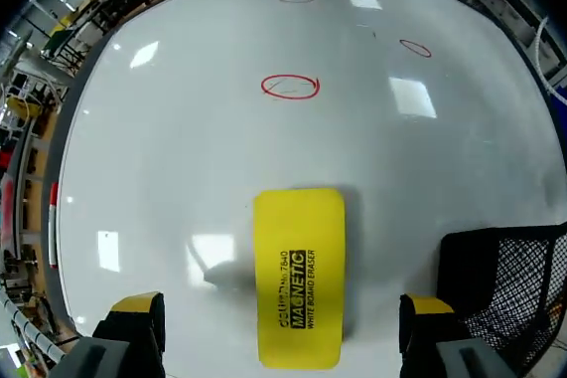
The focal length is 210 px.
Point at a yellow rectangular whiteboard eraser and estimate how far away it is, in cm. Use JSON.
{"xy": [298, 224], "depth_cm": 10.9}
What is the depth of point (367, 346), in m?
0.12
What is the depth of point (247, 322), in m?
0.13
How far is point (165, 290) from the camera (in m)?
0.14
